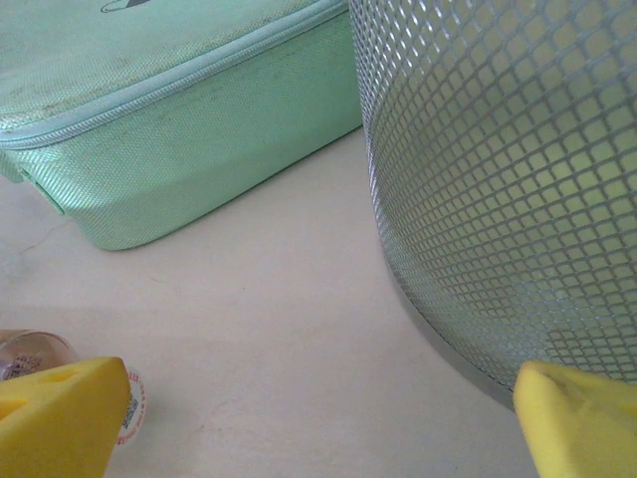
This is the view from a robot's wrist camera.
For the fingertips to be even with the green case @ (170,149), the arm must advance 12 centimeters.
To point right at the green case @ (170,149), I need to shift 7 centimeters to the left and 3 centimeters up.
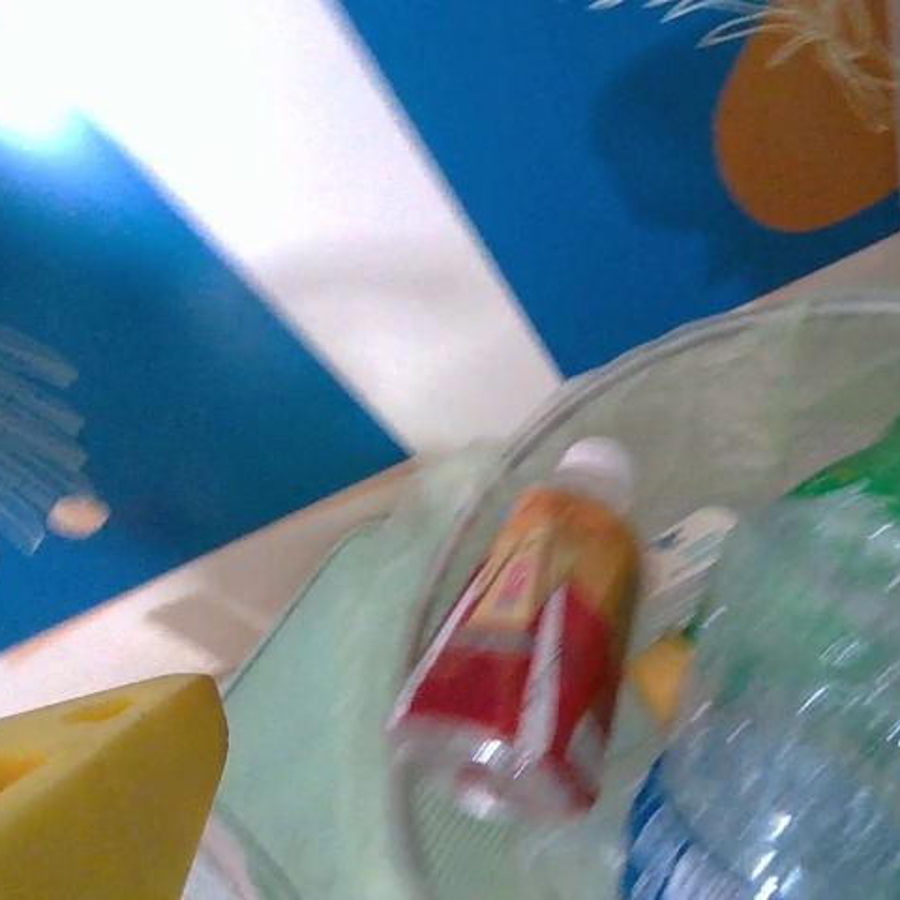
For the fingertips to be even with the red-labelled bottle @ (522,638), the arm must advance 9 centimeters.
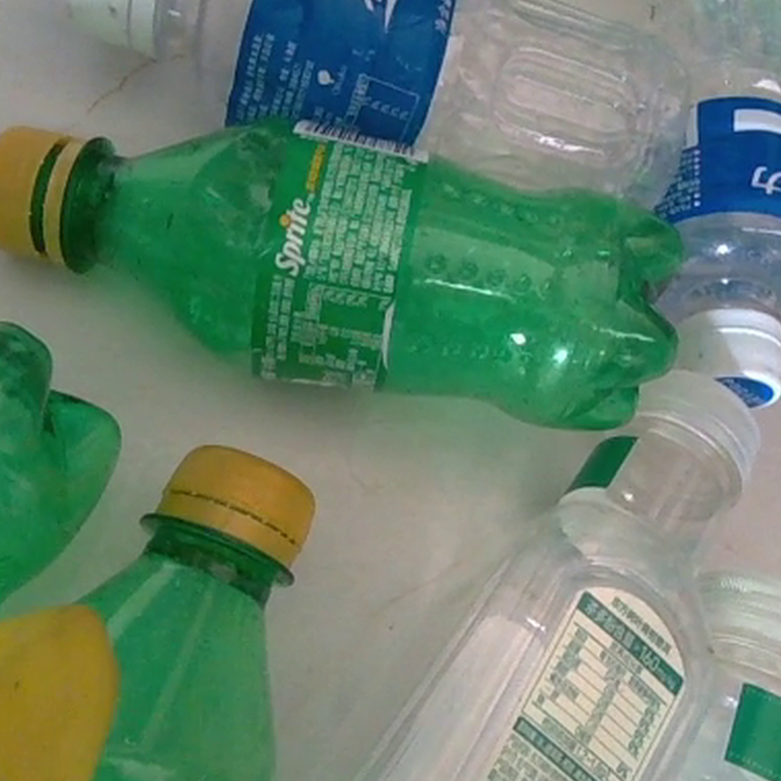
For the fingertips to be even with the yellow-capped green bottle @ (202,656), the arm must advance 4 centimeters.
